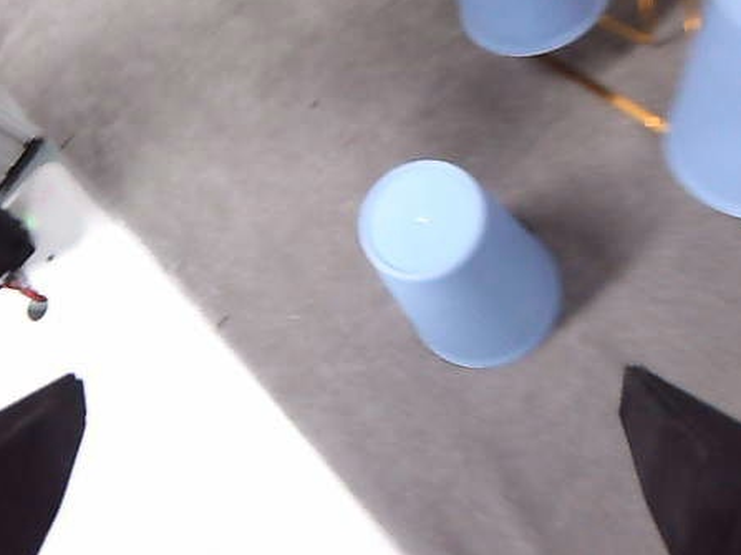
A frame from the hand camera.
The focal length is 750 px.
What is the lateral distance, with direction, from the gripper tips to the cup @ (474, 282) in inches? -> Around 2.0 inches to the right.
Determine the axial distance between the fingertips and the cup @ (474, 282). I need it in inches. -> Estimated 7.2 inches.
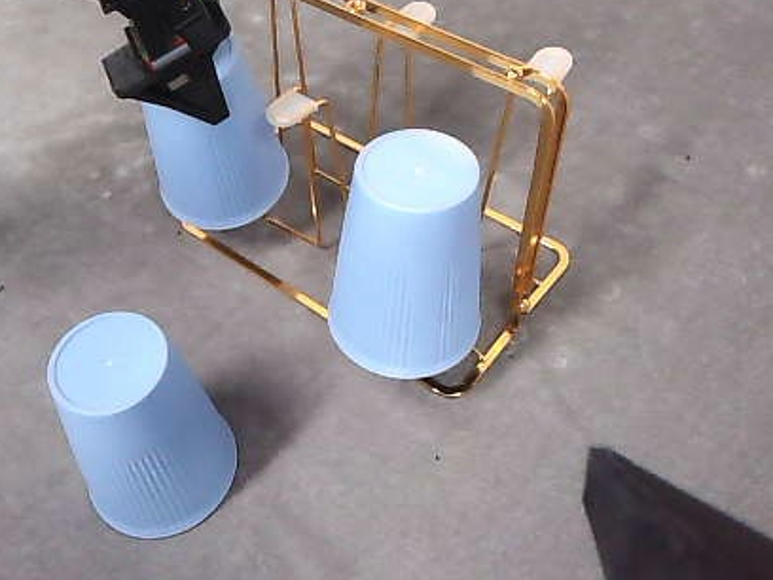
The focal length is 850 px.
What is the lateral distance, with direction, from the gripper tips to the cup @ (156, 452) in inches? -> Around 2.3 inches to the left.
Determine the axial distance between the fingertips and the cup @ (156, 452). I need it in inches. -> Estimated 9.3 inches.
